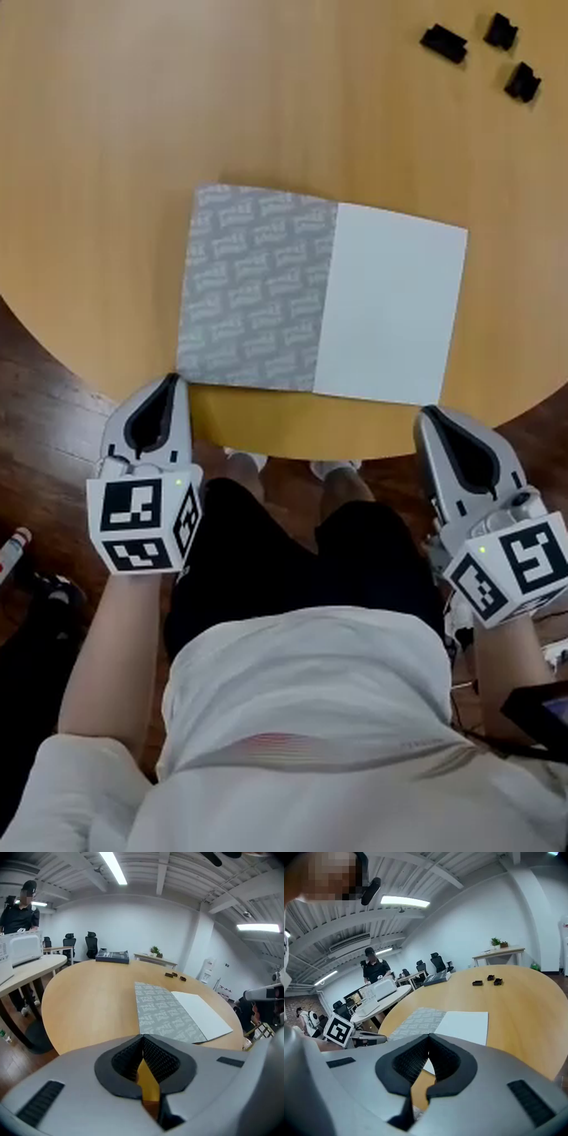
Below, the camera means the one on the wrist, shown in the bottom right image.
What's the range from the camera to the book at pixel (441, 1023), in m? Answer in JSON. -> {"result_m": 0.28}
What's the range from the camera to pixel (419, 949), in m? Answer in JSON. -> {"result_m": 3.73}
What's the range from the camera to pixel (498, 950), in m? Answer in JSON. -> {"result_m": 1.31}
